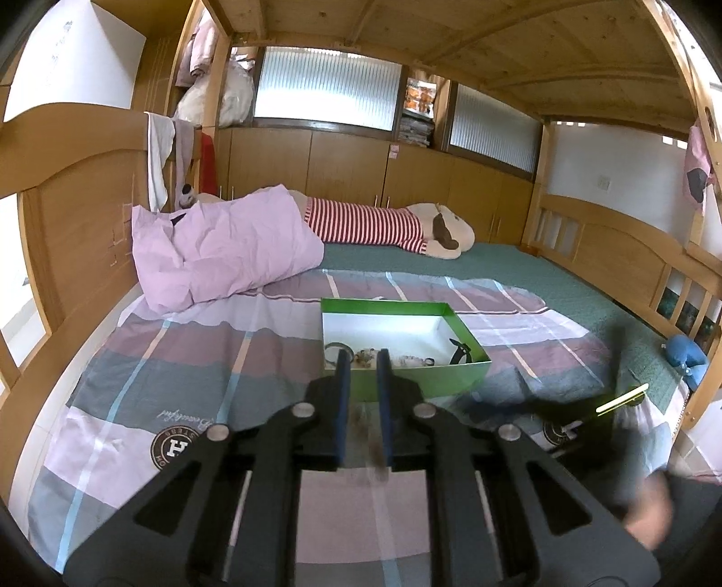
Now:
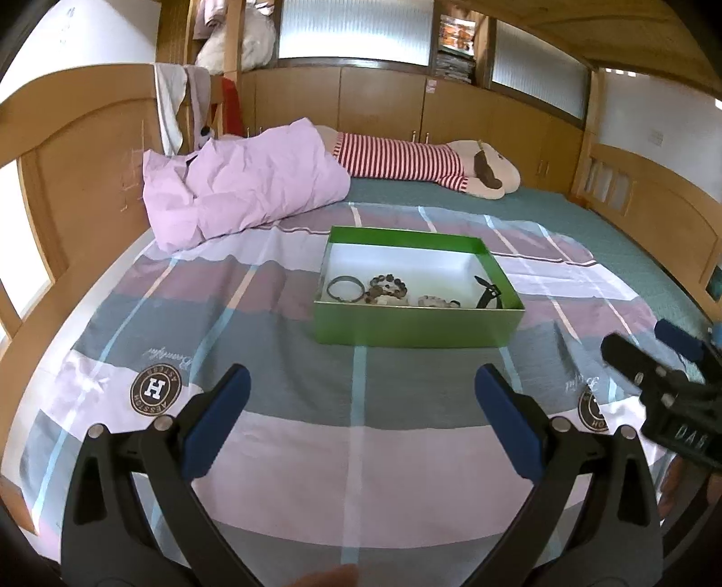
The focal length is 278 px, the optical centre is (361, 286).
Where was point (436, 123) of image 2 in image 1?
[397, 186]
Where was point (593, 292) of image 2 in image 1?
[547, 336]
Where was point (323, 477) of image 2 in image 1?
[353, 508]
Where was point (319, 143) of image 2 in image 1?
[296, 213]
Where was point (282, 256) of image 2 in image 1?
[273, 323]
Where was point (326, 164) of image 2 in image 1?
[304, 235]
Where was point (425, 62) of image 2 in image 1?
[389, 127]
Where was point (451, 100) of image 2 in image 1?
[411, 165]
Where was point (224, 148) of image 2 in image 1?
[210, 212]
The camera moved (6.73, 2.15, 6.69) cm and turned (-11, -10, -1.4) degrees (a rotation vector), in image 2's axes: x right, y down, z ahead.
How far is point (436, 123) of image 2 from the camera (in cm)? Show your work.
Same point in image 1: (397, 186)
Lens distortion: too large to triangulate
Depth by eye ≈ 109.7 cm
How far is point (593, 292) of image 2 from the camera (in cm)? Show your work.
Same point in image 1: (547, 336)
Lens distortion: too large to triangulate
Depth by eye ≈ 49.0 cm
